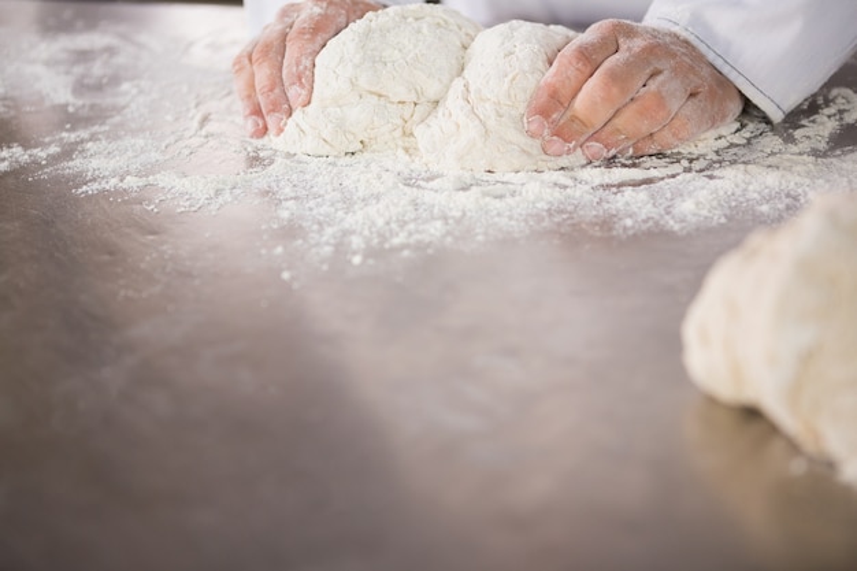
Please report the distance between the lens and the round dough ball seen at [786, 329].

24.5 in

